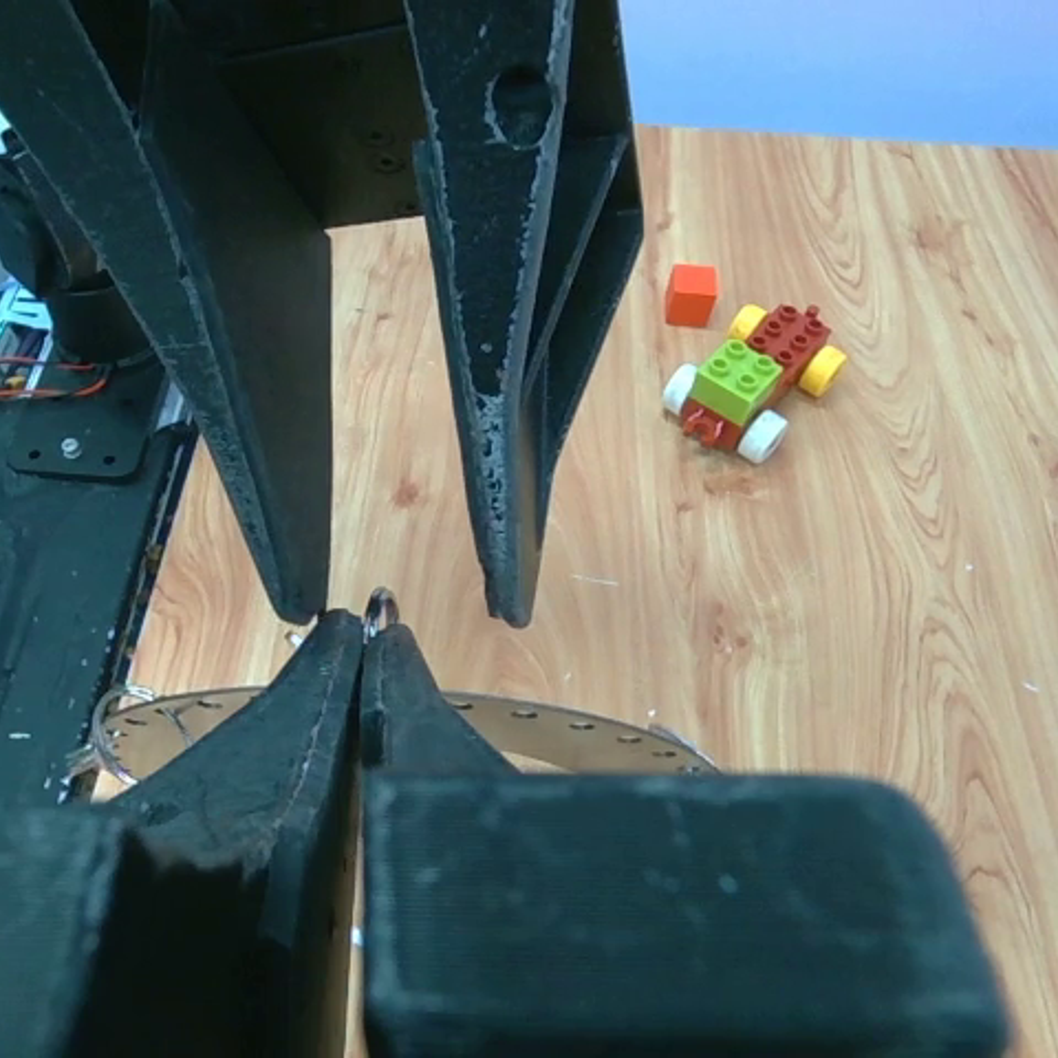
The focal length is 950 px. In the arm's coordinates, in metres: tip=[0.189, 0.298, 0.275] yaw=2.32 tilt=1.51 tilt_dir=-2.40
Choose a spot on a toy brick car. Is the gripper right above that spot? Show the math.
Toy brick car: at (721, 395)
Spot straight below the gripper: (368, 973)
Offset right in the picture ≈ 0.172 m
Offset up in the picture ≈ 0.259 m
Picture right, in the arm's axes = (cos(yaw), sin(yaw)) = (cos(2.32), sin(2.32)) = (-0.681, 0.732)
Picture up, in the arm's axes = (-sin(yaw), cos(yaw)) = (-0.732, -0.681)
Move = offset right × picture right + offset up × picture up = 0.172 × (-0.681, 0.732) + 0.259 × (-0.732, -0.681) = (-0.307, -0.050) m
Goal = tip + move = (0.189, 0.298) + (-0.307, -0.050) = (-0.118, 0.248) m
Length of the move = √((-0.307)² + (-0.050)²) = 0.311 m
Lined up (within 0.02 m)? 0.311 ≥ 0.02, so no
